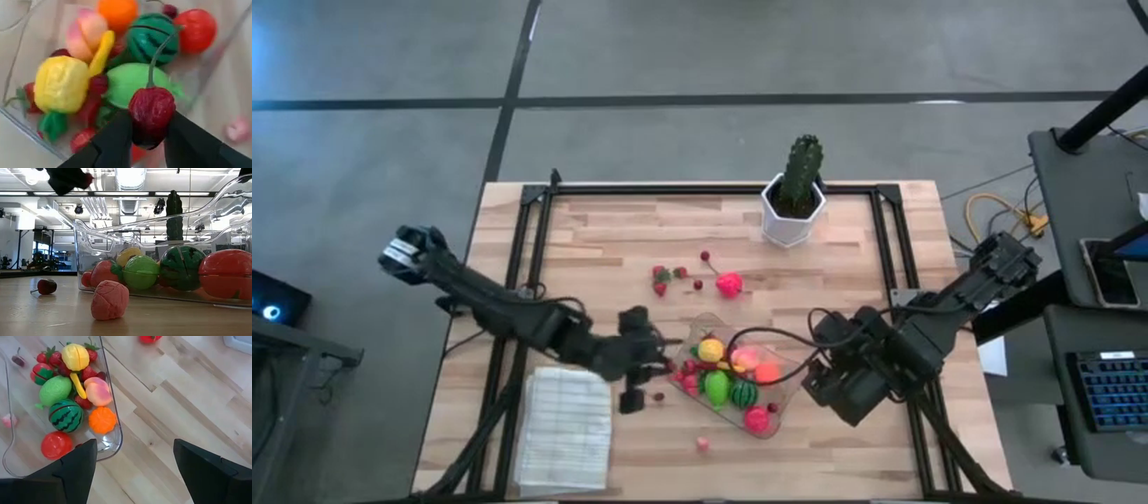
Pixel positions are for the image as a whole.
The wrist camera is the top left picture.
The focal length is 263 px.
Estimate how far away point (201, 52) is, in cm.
33.8
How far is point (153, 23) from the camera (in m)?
0.27
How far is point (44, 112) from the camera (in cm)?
24.9
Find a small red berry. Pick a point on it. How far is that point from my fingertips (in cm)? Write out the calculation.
Where the fingertips would meet: pixel (146, 121), depth ≈ 11.0 cm
Small red berry: pixel (151, 109), depth ≈ 9.8 cm
Forward = object depth − fingertip depth = 9.8 − 11.0 = -1.2 cm
Right of the fingertips ≈ 0.1 cm
Down from the fingertips ≈ -0.6 cm
Straight-line distance = √(forward² + right² + down²) = √((-1.2)² + 0.1² + (-0.6)²) = 1.3 cm
